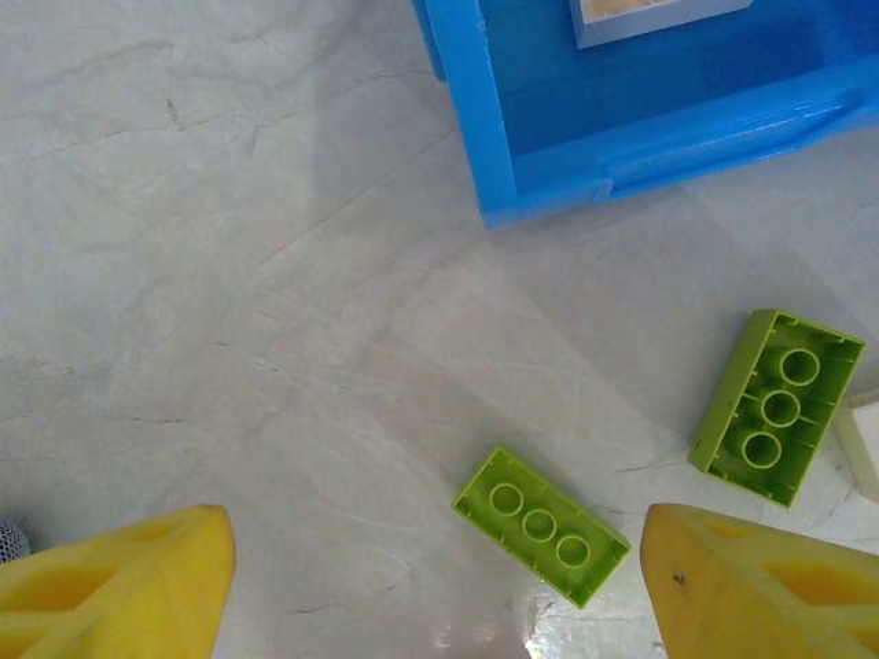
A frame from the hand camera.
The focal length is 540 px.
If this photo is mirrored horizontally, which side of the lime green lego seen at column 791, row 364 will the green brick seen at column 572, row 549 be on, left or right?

right

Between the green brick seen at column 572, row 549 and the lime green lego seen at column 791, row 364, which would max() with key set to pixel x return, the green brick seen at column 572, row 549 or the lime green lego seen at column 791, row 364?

the lime green lego

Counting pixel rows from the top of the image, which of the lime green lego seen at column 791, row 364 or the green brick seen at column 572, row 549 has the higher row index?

the green brick

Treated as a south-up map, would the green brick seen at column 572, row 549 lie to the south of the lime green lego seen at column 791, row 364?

no

